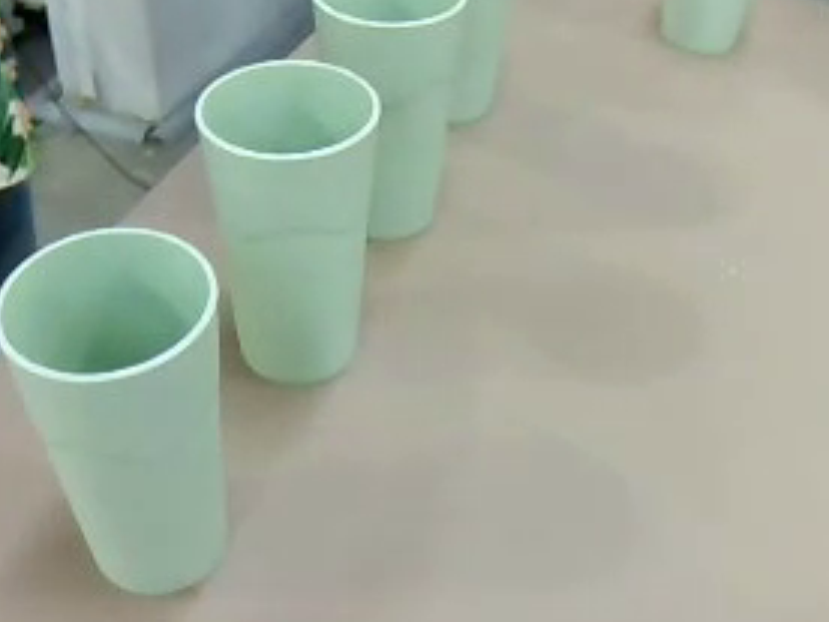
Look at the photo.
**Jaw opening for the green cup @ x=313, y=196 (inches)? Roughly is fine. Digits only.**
3

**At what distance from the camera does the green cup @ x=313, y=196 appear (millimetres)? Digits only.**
498

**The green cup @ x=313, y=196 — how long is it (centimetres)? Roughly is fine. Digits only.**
17

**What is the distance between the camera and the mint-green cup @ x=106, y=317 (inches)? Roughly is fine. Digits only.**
18

